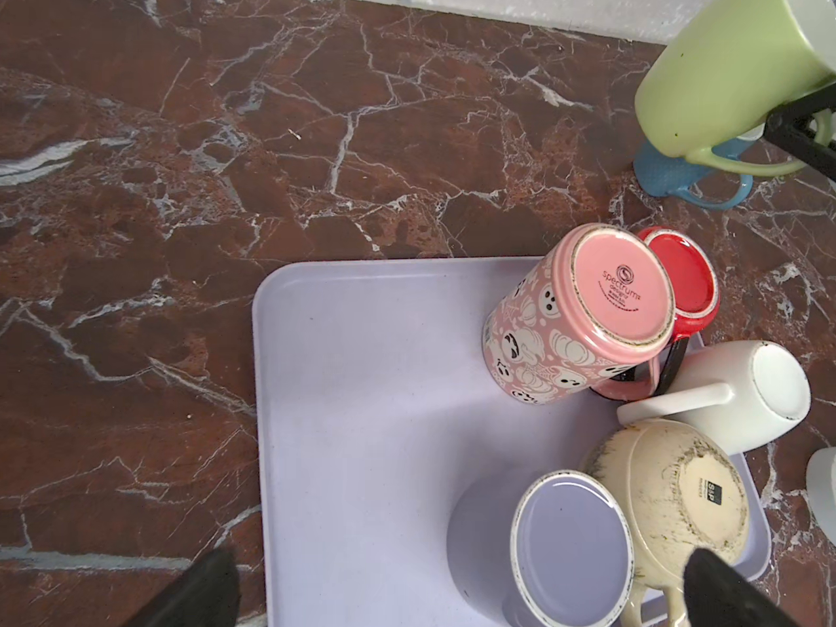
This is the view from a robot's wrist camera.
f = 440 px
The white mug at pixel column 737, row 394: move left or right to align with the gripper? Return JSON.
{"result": "left"}

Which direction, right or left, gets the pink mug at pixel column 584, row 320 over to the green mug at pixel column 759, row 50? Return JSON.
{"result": "right"}

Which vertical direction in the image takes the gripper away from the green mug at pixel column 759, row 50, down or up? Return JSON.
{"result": "down"}

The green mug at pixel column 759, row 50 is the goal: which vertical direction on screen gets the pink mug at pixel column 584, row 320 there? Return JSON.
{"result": "up"}

